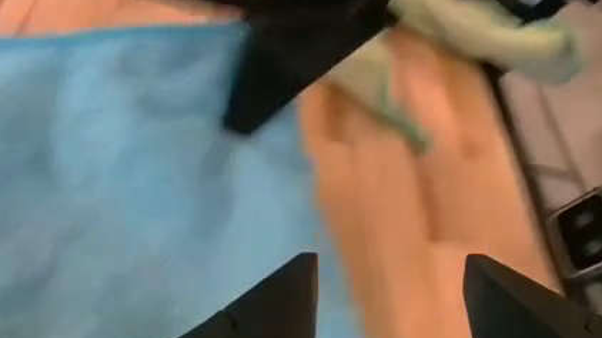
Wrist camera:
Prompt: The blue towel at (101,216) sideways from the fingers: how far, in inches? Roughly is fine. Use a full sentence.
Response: The sideways correction needed to align the end effector with the blue towel at (101,216) is 4 in to the left.

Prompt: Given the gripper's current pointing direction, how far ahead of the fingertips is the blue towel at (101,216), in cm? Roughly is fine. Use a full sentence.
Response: The gripper's remaining advance to be level with the blue towel at (101,216) is 7 cm.

